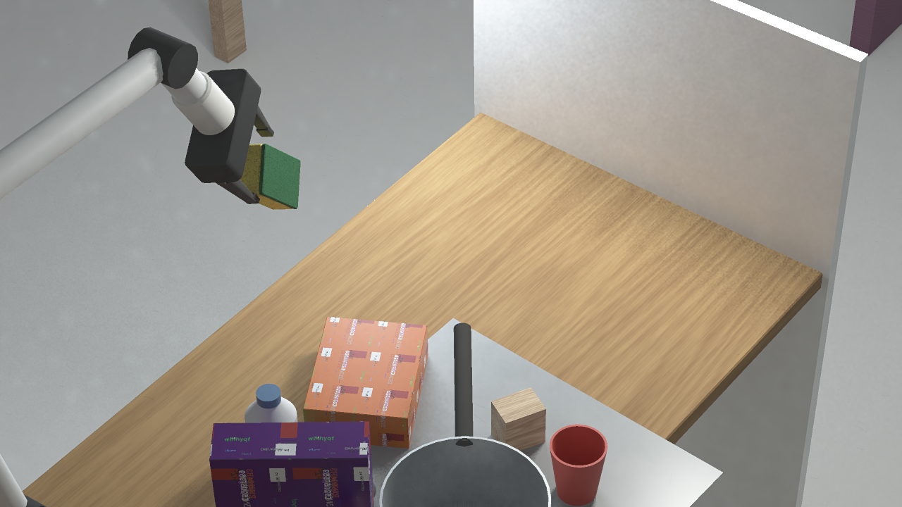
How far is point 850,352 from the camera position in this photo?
3.991 m

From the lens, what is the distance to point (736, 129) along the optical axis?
2851mm

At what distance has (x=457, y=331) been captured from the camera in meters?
2.624

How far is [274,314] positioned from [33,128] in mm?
670

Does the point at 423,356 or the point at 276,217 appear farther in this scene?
the point at 276,217

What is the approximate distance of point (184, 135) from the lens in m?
4.499

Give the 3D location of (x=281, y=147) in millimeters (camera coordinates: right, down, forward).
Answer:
(-358, -224, 4465)

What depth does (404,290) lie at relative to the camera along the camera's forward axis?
9.471ft

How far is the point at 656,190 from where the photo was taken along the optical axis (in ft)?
9.910

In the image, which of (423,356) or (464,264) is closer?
(423,356)

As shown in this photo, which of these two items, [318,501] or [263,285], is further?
[263,285]

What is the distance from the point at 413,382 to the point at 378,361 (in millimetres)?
60

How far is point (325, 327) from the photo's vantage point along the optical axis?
275.5cm

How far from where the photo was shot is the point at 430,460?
8.333 ft

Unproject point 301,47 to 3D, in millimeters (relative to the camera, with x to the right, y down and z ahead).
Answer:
(-333, -461, 4723)

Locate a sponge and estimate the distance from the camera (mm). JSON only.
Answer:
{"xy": [272, 177], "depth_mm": 2628}

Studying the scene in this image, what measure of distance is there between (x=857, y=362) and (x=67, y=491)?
1.832 m

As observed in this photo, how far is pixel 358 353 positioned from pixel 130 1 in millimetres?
2343

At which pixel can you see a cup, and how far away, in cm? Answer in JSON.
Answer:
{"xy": [578, 462], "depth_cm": 261.7}
